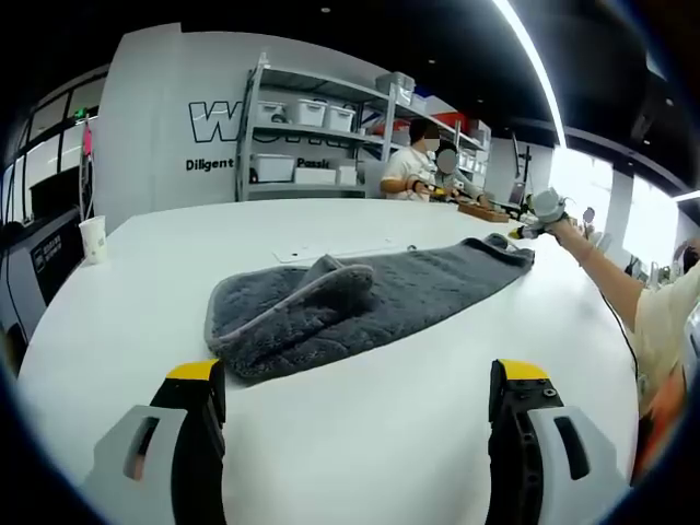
camera-to-point at (x=456, y=397) distance: 15.4 cm
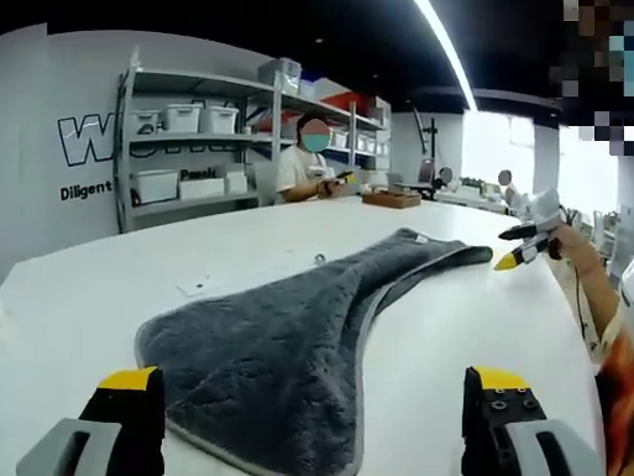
camera-to-point at (x=210, y=224) distance: 87.8 cm
